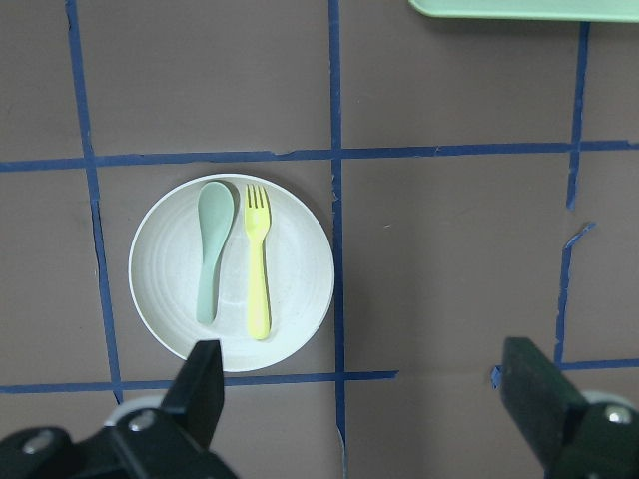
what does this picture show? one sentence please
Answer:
it shows a robot gripper's view of a plate with a spoon and a fork on it, on a surface marked with blue tape lines.
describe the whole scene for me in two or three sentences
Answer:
a white plate holding a pale green spoon and a yellow fork sits on a grey-brown surface marked with a grid of blue tape. part of a light green object shows at the top right edge. the dark gripper fingers are visible at the bottom left and bottom right.
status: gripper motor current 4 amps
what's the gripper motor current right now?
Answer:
the gripper motor current is 4 amps.
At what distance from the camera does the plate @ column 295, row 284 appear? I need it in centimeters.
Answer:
48.1 cm
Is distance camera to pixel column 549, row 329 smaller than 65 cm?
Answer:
yes
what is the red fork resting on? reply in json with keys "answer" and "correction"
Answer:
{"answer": "a white plate", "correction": "the fork is yellow, not red"}
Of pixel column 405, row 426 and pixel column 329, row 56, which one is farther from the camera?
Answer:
pixel column 405, row 426
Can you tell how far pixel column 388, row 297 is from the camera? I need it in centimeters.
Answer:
48.9 cm
